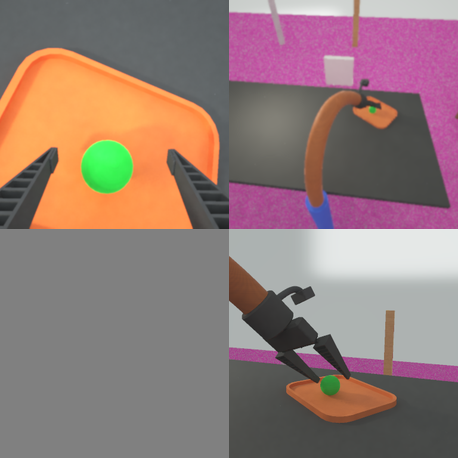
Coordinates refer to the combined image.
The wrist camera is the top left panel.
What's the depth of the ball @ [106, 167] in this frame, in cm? 16.5 centimetres.
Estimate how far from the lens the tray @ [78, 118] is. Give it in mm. 217 millimetres.
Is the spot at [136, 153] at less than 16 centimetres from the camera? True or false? False.
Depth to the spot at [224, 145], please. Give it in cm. 26.5 centimetres.
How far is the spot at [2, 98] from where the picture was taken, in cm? 19.2 centimetres.
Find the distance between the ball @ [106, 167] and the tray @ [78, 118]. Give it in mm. 70 millimetres.
